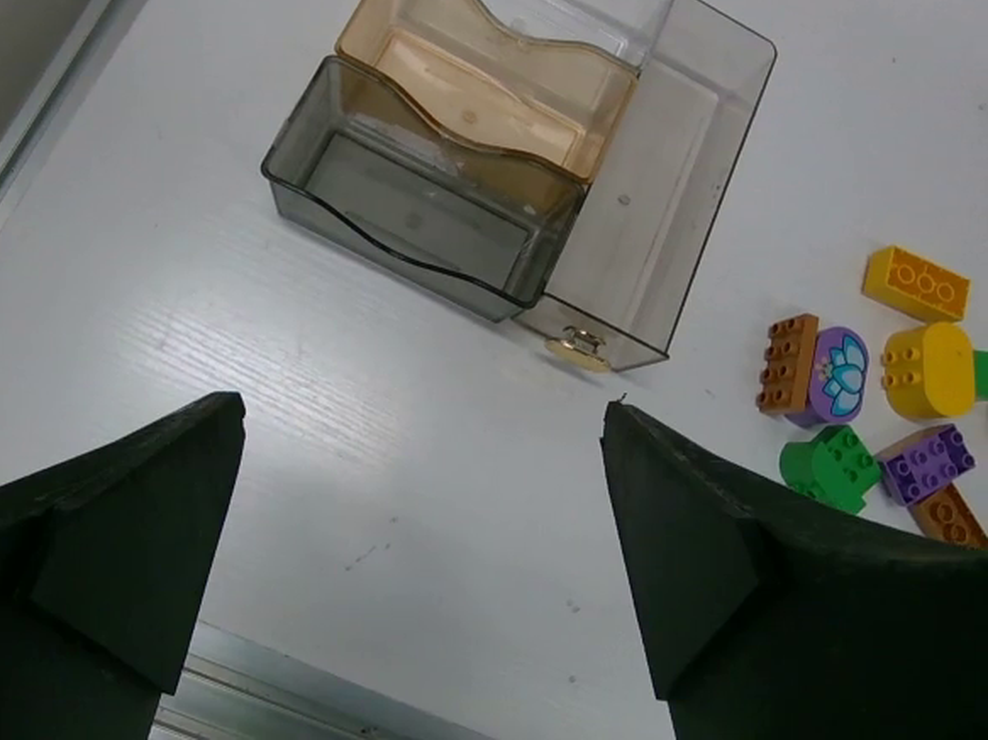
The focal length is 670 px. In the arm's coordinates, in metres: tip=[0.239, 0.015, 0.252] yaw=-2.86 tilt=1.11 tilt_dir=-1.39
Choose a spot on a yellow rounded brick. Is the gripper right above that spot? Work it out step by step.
Yellow rounded brick: pixel (929, 383)
Spot straight below the gripper: (353, 458)
Gap right in the picture ≈ 0.365 m
Gap up in the picture ≈ 0.052 m
Picture right, in the arm's axes = (cos(yaw), sin(yaw)) = (cos(-2.86), sin(-2.86)) = (-0.961, -0.278)
Picture up, in the arm's axes = (-sin(yaw), cos(yaw)) = (0.278, -0.961)
Move = gap right * picture right + gap up * picture up = 0.365 * (-0.961, -0.278) + 0.052 * (0.278, -0.961) = (-0.336, -0.151) m
Goal = tip + move = (0.239, 0.015) + (-0.336, -0.151) = (-0.097, -0.136) m
Length of the move = sqrt((-0.336)^2 + (-0.151)^2) = 0.368 m
Lined up (within 0.02 m)? 0.368 >= 0.02, so no
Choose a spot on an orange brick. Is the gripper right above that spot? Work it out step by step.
Orange brick: pixel (790, 354)
Spot straight below the gripper: (353, 458)
Gap right in the picture ≈ 0.270 m
Gap up in the picture ≈ 0.068 m
Picture right, in the arm's axes = (cos(yaw), sin(yaw)) = (cos(-2.86), sin(-2.86)) = (-0.961, -0.278)
Picture up, in the arm's axes = (-sin(yaw), cos(yaw)) = (0.278, -0.961)
Move = gap right * picture right + gap up * picture up = 0.270 * (-0.961, -0.278) + 0.068 * (0.278, -0.961) = (-0.241, -0.140) m
Goal = tip + move = (0.239, 0.015) + (-0.241, -0.140) = (-0.002, -0.125) m
Length of the move = sqrt((-0.241)^2 + (-0.140)^2) = 0.279 m
Lined up (within 0.02 m)? 0.279 >= 0.02, so no
